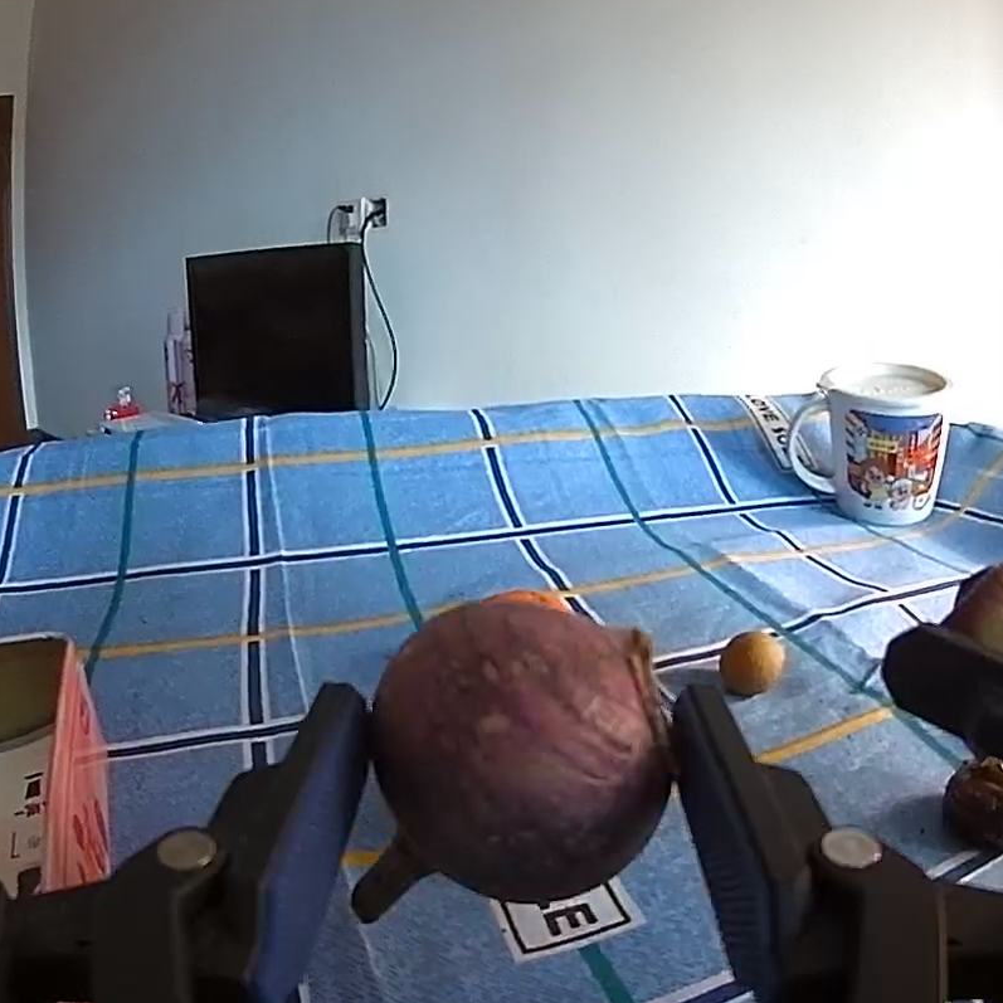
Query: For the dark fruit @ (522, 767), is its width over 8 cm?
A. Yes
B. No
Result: B
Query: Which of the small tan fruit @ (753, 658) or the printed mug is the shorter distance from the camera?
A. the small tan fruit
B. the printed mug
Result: A
